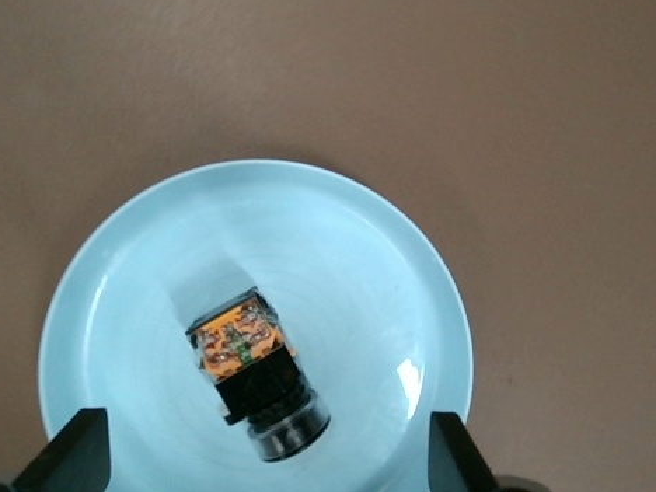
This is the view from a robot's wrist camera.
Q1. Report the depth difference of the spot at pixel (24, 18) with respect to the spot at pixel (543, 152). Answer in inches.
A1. -1.3

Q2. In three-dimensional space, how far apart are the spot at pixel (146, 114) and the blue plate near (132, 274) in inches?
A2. 2.8

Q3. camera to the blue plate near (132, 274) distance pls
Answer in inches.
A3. 9.2

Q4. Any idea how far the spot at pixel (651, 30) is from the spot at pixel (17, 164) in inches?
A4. 11.8

